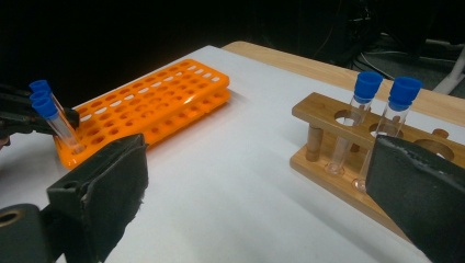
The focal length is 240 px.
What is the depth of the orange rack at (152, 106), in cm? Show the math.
Physical span: about 24.2 cm
Edge pixels: (57, 150), (225, 75)
Span in pixels = sqrt((225 - 57)^2 + (150 - 75)^2) = 184 px
Distance from the camera = focal length * physical span / span in pixels = 240 * 24.2 / 184 = 31.6 cm
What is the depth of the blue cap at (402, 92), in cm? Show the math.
Physical span: about 2.3 cm
Edge pixels: (393, 108), (411, 77)
Span in pixels = sqrt((411 - 393)^2 + (108 - 77)^2) = 36 px
Distance from the camera = focal length * physical span / span in pixels = 240 * 2.3 / 36 = 15.3 cm
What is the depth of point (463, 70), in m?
1.317
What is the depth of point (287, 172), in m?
0.272
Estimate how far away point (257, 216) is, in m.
0.237
